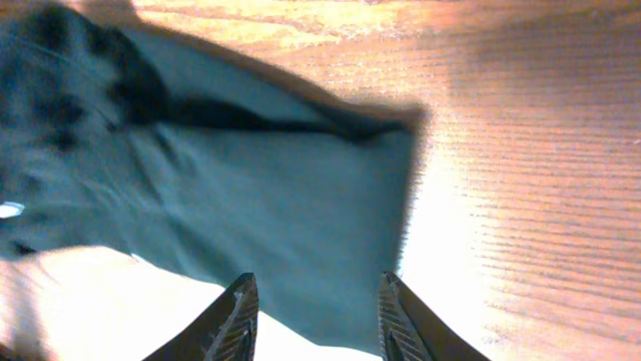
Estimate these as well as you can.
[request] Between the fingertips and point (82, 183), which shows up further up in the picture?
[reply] point (82, 183)
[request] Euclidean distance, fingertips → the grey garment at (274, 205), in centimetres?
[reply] 14.4 cm
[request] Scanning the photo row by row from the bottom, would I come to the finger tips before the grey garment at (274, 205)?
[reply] yes
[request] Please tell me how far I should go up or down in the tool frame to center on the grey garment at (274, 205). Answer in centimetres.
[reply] down: 4.4 cm
